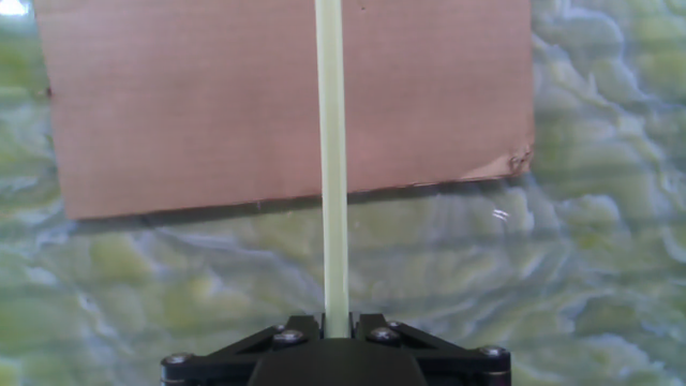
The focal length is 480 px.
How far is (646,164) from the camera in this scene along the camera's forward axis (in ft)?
1.06

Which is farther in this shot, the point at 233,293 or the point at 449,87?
the point at 233,293

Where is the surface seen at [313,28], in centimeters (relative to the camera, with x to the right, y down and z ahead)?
(-1.9, -9.3, 28.1)

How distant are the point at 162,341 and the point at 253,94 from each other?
0.563ft

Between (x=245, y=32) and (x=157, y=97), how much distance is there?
0.06m

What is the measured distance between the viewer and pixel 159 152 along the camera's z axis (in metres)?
0.28

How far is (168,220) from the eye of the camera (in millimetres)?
303

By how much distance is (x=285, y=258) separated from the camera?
0.32 m

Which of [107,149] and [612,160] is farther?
[612,160]

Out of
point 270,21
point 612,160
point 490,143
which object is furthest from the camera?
point 612,160

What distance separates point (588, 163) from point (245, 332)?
0.828 ft

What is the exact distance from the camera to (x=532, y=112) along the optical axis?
29.9 cm

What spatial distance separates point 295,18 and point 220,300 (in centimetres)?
18.2

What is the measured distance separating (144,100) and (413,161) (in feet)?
0.53

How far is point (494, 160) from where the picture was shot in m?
0.30

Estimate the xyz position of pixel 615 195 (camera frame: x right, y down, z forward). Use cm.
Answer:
(18.1, 0.5, 32.7)

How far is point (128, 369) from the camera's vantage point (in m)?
0.32

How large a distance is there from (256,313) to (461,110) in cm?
18.5

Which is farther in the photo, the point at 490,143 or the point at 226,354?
the point at 490,143

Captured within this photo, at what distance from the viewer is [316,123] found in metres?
0.29

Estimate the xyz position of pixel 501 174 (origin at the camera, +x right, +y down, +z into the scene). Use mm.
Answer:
(97, -9, 302)

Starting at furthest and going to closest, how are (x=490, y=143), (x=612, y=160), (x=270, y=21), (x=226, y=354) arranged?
(x=612, y=160)
(x=490, y=143)
(x=270, y=21)
(x=226, y=354)

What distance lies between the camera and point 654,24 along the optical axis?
30.6cm
